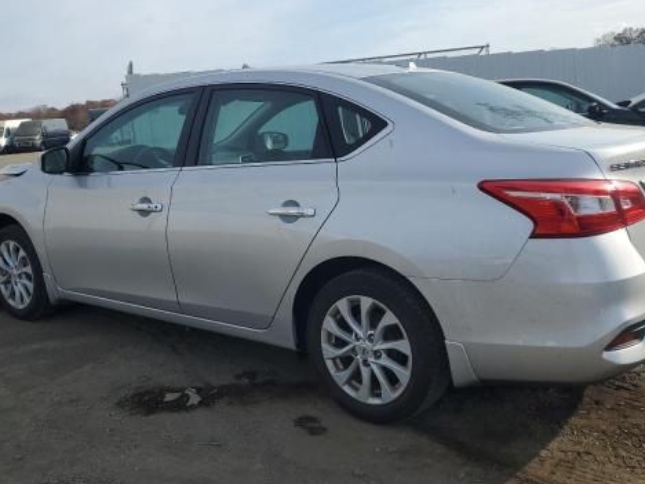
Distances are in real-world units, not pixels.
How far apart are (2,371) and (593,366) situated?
3.35 meters

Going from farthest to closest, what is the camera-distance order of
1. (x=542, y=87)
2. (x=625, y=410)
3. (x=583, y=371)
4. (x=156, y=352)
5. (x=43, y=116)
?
(x=43, y=116) > (x=542, y=87) > (x=156, y=352) > (x=625, y=410) > (x=583, y=371)

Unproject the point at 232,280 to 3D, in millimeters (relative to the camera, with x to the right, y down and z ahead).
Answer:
(-463, 198, 4011)

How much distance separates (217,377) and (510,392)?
5.26ft

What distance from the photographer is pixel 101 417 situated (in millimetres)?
3913

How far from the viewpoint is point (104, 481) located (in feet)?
10.7

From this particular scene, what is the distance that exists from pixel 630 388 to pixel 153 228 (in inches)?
104

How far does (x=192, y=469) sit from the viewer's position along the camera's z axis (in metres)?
3.35

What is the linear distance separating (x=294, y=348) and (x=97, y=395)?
1.14m

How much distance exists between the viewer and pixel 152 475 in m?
3.31

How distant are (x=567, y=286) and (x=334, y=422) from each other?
53.2 inches

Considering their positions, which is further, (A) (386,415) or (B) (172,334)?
(B) (172,334)

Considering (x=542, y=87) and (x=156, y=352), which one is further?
(x=542, y=87)

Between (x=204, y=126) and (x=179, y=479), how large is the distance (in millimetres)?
1917

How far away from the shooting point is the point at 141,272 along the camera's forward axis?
14.8ft

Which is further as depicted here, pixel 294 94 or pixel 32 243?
pixel 32 243

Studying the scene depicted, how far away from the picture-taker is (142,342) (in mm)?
4996

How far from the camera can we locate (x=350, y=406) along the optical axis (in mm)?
3676

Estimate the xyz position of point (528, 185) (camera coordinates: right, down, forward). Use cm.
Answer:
(80, -22, 302)

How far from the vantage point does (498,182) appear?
308cm

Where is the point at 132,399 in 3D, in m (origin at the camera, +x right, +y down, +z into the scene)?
(-1.00, 0.83, 4.13)

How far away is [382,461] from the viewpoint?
333 cm

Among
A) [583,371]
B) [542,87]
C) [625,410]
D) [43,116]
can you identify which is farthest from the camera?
[43,116]
